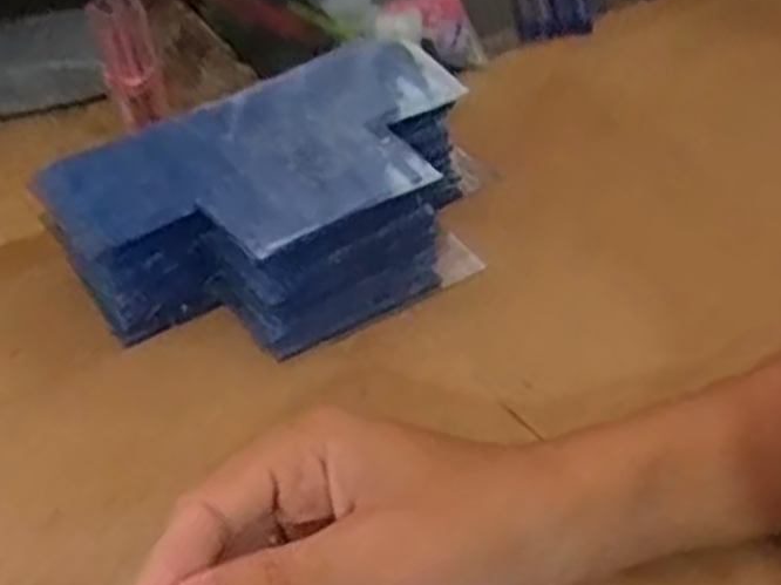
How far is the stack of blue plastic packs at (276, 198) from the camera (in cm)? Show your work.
Edge pixels: (65, 252), (467, 90)
Actual span ≈ 19.1 cm
Span in pixels = √((467 − 65)² + (252 − 90)²) = 433 px
Focal length ≈ 930 px
Distance from the camera = focal length × actual span / span in pixels = 930 × 19.1 / 433 = 41.0 cm
